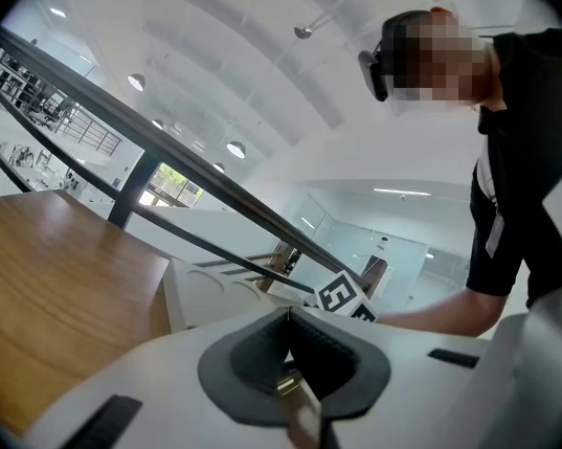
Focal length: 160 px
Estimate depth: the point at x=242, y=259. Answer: 64cm.
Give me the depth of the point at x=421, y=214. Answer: 273cm.
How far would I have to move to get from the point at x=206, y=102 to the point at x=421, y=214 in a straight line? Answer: 685cm.
